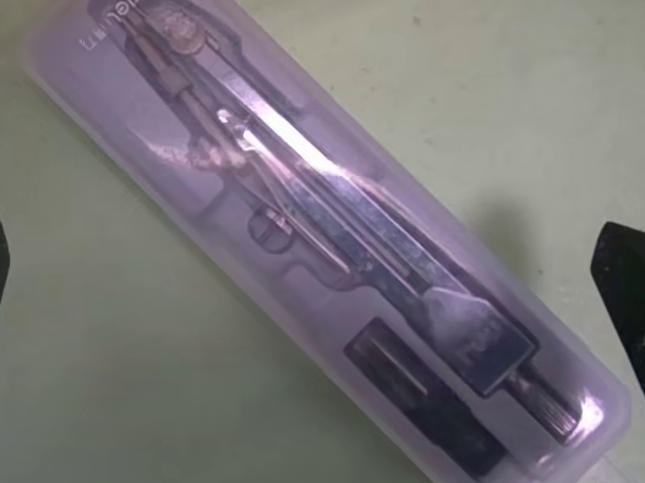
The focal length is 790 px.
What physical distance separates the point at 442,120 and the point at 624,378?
0.195 ft

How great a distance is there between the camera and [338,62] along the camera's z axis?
0.508 feet

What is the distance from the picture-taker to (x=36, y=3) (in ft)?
0.503

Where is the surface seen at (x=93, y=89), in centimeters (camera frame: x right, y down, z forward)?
(-4.2, -2.7, 14.0)

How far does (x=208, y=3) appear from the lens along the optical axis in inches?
5.59

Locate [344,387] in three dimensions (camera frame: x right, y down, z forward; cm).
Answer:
(0.3, 2.6, 14.1)

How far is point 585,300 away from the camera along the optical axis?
0.508 feet

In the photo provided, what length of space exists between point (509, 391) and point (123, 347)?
2.85 inches

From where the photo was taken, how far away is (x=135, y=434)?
0.496 ft

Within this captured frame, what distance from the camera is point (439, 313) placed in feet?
0.460

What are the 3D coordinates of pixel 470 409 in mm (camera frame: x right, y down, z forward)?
(25, 29, 140)

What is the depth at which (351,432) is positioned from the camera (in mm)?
153

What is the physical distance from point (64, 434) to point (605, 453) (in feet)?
0.342

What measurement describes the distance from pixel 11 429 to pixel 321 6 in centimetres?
10.3

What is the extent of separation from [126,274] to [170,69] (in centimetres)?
4.1

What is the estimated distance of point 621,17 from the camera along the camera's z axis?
15.7 centimetres

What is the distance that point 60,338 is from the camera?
0.151 m

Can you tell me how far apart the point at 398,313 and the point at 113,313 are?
0.182ft
